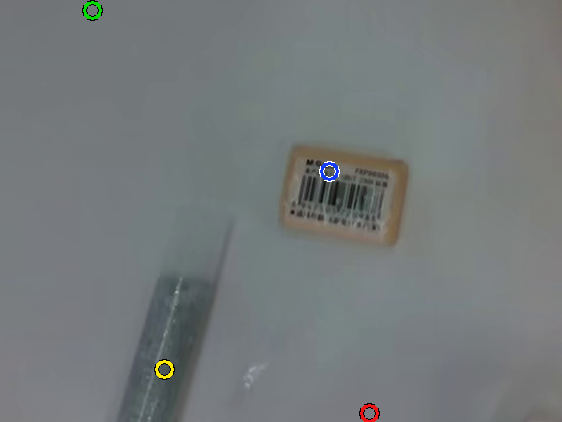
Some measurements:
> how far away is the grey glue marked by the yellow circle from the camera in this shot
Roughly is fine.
205 mm
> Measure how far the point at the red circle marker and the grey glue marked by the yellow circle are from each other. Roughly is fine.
56 mm
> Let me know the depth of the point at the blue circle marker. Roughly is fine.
198 mm
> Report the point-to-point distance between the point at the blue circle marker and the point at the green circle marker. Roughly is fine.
89 mm
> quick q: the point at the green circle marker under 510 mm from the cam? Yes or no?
Yes
